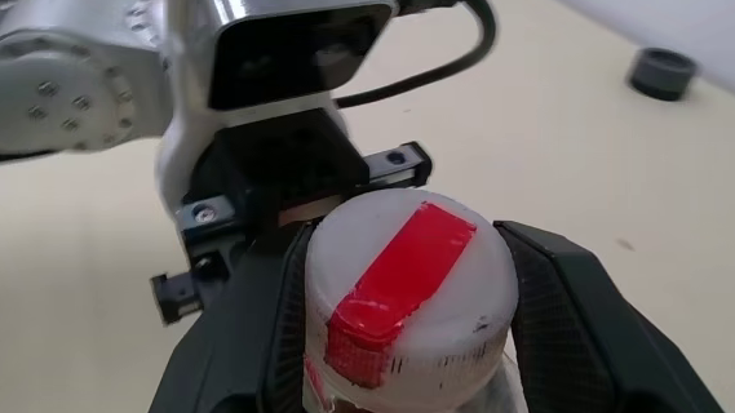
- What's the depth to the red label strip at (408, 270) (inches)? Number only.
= 3.3
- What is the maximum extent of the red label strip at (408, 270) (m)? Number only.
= 0.034
